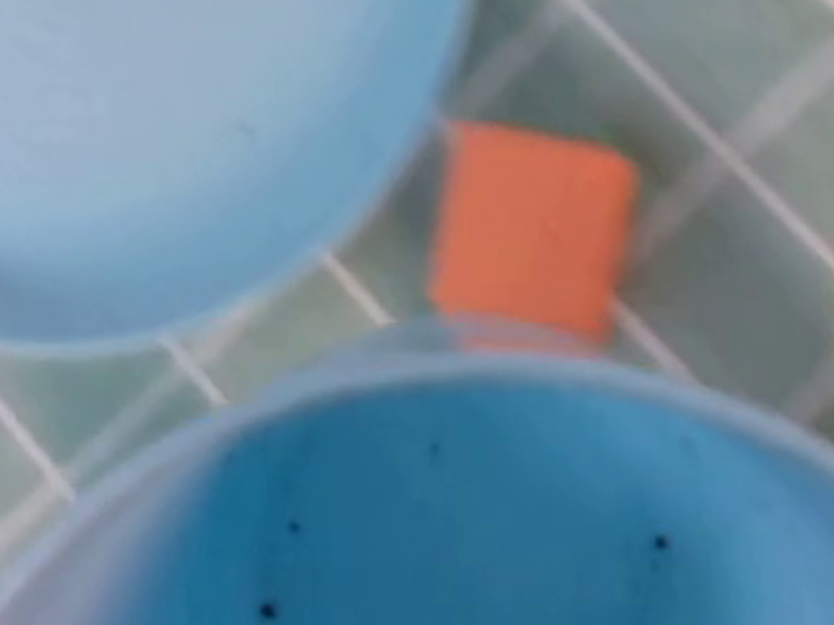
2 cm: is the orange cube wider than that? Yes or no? Yes
